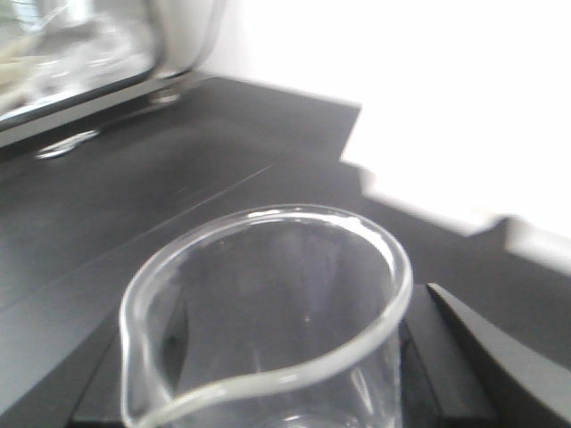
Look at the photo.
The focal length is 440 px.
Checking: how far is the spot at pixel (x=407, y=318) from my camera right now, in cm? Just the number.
9.0
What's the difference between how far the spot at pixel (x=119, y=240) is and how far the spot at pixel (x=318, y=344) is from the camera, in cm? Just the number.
36.4
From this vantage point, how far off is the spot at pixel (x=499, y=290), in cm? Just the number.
37.1
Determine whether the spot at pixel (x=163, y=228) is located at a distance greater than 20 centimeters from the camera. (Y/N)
Y
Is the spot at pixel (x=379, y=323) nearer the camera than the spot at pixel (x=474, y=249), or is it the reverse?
spot at pixel (x=379, y=323)
